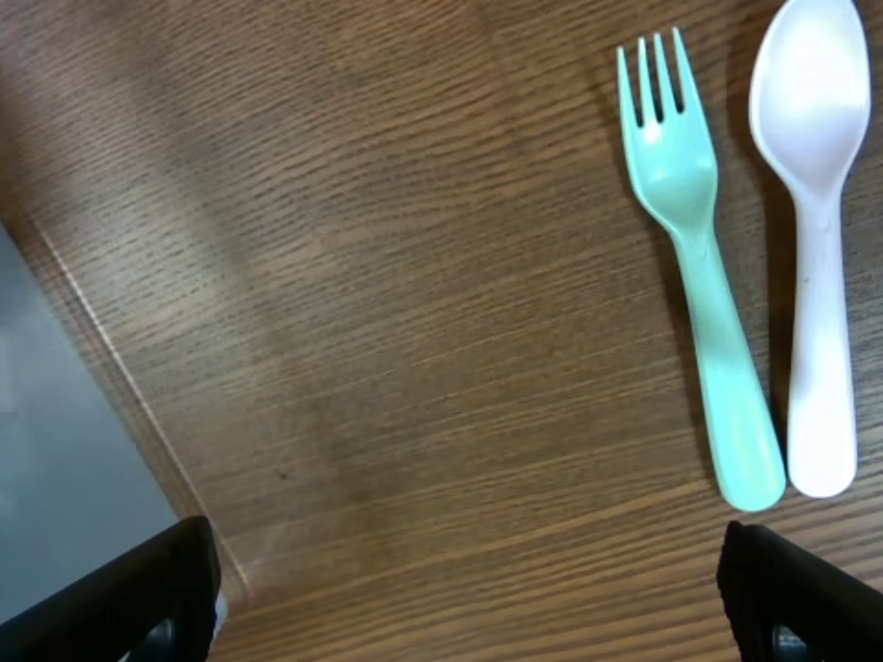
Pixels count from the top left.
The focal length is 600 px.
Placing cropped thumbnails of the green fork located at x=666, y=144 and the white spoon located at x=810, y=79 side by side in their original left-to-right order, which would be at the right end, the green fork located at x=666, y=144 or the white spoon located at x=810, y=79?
The white spoon
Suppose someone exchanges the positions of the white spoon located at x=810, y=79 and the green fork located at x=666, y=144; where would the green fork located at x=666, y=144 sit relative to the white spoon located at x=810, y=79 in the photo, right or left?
Right
